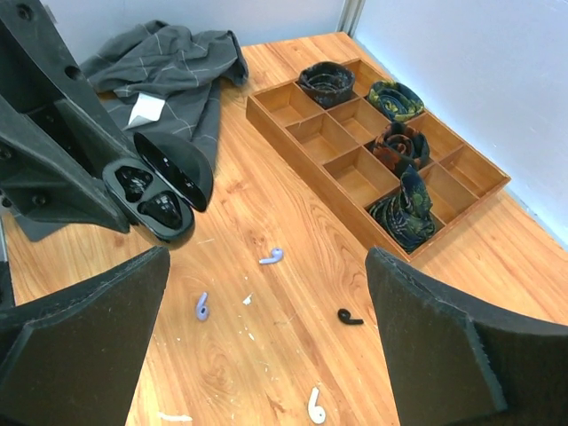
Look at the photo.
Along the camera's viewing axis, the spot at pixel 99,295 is 94 millimetres out.
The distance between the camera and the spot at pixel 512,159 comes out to 592 millimetres.
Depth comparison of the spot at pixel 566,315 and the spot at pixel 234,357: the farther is the spot at pixel 566,315.
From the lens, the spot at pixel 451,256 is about 491 millimetres away.
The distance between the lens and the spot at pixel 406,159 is 473 millimetres.
